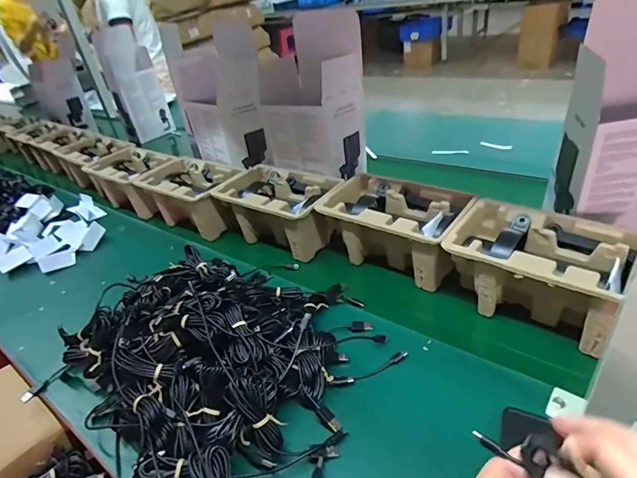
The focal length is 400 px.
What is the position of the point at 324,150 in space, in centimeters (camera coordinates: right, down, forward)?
(1.2, -16.8, 76.7)

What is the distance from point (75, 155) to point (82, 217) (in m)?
0.229

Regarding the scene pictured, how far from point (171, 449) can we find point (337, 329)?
24.9cm

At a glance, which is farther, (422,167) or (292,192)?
(422,167)

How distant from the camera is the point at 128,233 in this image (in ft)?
3.020

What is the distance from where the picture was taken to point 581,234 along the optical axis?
531 millimetres

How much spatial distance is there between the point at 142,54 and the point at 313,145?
1277 mm

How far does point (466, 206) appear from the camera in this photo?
2.008ft

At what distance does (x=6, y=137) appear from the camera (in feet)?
5.287

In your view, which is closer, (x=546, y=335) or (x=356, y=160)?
(x=546, y=335)

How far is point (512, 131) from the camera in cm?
100.2

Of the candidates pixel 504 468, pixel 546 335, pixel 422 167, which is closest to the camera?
pixel 504 468

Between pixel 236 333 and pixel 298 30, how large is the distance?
0.589 meters

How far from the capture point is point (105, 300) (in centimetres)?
59.8

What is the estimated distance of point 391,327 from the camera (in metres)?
0.566

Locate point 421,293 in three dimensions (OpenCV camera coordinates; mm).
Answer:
(161, 85, 631)

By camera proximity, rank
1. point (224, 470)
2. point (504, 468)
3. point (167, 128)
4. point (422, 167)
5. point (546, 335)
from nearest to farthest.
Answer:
point (504, 468)
point (224, 470)
point (546, 335)
point (422, 167)
point (167, 128)

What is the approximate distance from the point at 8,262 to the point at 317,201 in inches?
26.20

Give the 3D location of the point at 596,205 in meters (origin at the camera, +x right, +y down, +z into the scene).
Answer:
(0.386, -0.046, 0.562)

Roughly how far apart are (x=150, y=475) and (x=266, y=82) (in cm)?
67.8

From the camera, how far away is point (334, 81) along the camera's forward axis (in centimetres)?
72.5

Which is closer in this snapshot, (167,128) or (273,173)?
(273,173)

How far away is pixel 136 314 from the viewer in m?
0.543
